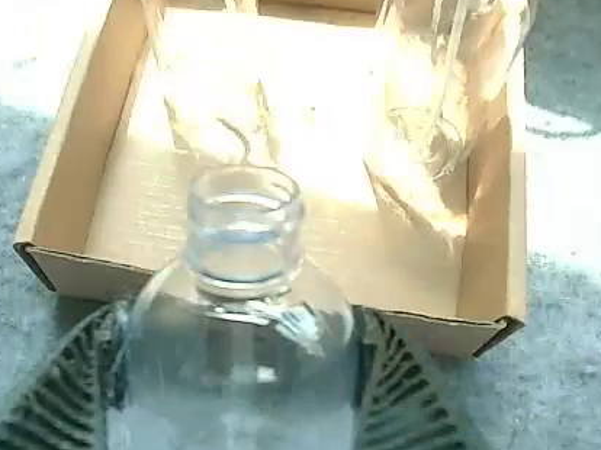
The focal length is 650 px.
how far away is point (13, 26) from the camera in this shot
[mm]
around 274 mm
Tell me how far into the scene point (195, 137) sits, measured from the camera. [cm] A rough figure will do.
around 25 cm
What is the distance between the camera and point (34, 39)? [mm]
around 272 mm
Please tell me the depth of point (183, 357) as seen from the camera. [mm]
around 106 mm
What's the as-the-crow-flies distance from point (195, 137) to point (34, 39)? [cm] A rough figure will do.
around 9 cm
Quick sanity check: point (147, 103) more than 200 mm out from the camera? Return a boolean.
true
